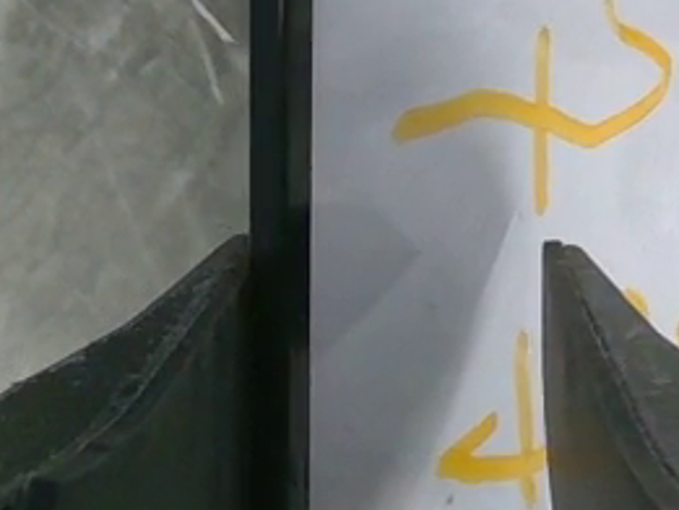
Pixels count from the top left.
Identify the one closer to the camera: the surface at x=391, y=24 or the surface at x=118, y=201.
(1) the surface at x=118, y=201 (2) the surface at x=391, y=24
(2) the surface at x=391, y=24
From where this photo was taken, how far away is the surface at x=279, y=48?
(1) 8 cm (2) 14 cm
(2) 14 cm
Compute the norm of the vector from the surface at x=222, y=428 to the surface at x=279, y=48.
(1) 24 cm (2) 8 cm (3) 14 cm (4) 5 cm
(4) 5 cm
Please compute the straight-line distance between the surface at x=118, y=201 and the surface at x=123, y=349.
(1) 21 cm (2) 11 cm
(1) 21 cm
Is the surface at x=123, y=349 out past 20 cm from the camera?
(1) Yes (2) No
(2) No
